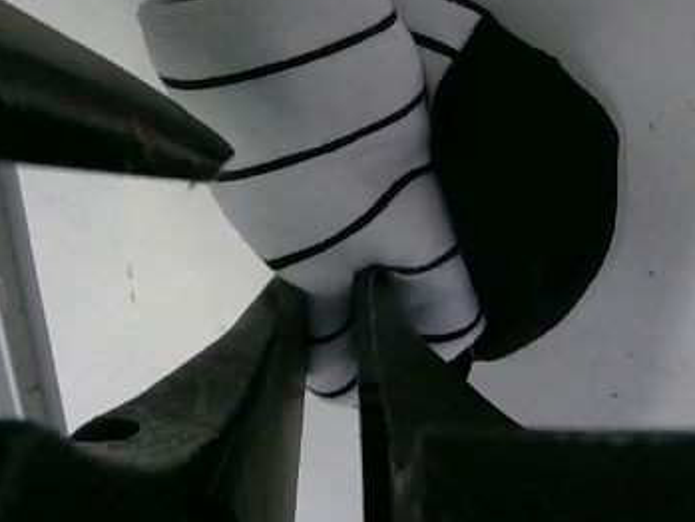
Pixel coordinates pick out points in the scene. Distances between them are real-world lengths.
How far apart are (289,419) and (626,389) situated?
76mm

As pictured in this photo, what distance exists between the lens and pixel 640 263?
0.144m

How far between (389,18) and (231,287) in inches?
3.54

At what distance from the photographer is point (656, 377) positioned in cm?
15.4

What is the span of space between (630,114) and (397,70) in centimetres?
4.2

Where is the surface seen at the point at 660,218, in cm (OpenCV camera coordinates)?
(5.5, -0.8, 13.8)

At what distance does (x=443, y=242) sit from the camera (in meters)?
0.139

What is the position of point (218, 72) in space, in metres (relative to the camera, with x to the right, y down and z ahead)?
(-0.019, -0.028, 0.116)

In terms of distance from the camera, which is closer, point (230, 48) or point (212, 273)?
point (230, 48)

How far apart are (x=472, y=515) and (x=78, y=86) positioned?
0.157 ft

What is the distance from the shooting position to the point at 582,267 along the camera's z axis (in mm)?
142

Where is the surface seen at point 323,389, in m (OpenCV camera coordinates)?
(-0.004, 0.024, 0.152)

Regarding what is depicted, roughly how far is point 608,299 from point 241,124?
7.8 cm

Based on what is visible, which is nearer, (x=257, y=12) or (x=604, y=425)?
(x=257, y=12)

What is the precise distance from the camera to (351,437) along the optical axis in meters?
0.197

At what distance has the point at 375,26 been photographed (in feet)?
0.388

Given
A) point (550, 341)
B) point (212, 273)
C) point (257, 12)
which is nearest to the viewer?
point (257, 12)

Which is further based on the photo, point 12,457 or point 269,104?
point 269,104

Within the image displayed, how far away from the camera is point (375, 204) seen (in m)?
0.130

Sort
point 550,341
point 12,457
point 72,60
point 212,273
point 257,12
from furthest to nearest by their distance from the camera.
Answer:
point 212,273
point 550,341
point 257,12
point 72,60
point 12,457

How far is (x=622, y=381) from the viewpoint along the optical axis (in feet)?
0.517

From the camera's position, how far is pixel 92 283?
21.2 centimetres
